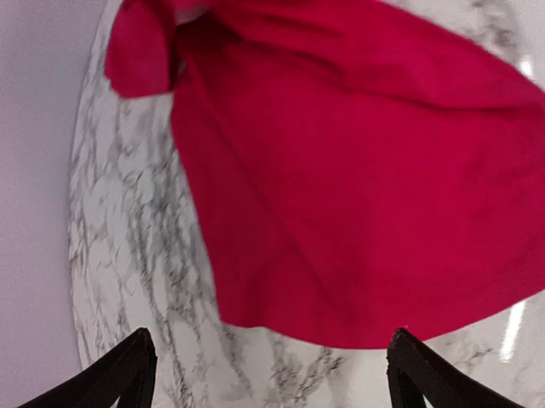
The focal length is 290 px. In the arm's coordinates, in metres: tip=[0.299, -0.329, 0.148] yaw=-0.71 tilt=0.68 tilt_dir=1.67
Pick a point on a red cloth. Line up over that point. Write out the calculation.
Red cloth: at (362, 149)
Spot straight below the gripper: (358, 273)
Gap right in the picture ≈ 0.002 m
Gap up in the picture ≈ 0.091 m
Picture right, in the arm's axes = (cos(yaw), sin(yaw)) = (cos(-0.71), sin(-0.71)) = (0.758, -0.652)
Picture up, in the arm's axes = (-sin(yaw), cos(yaw)) = (0.652, 0.758)
Move = gap right · picture right + gap up · picture up = 0.002 · (0.758, -0.652) + 0.091 · (0.652, 0.758) = (0.061, 0.068) m
New position = tip + move = (0.299, -0.329) + (0.061, 0.068) = (0.360, -0.261) m
Length of the move = √(0.061² + 0.068²) = 0.091 m
Lined up already (within 0.02 m)? 0.091 ≥ 0.02, so no
